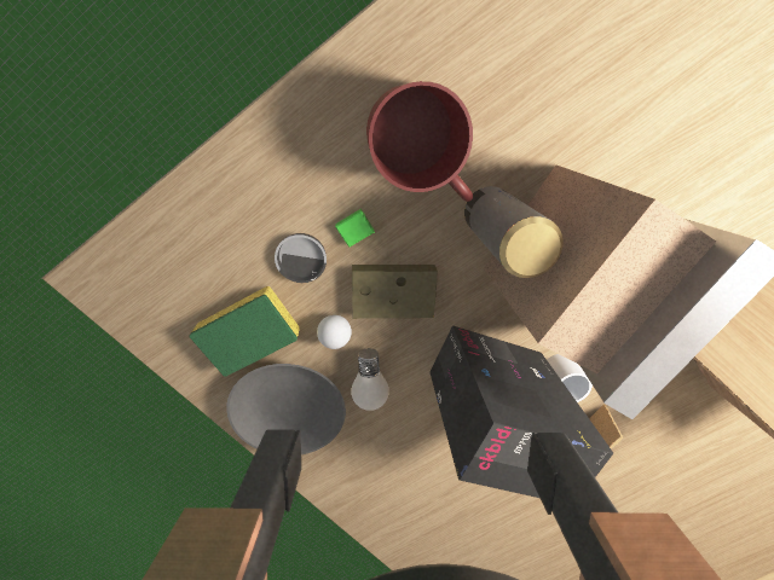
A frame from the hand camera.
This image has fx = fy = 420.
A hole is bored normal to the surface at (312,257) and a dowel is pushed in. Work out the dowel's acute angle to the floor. around 90°
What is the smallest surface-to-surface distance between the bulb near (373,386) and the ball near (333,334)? around 2 centimeters
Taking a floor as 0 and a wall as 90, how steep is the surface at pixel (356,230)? around 0°
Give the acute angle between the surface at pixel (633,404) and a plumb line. around 79°
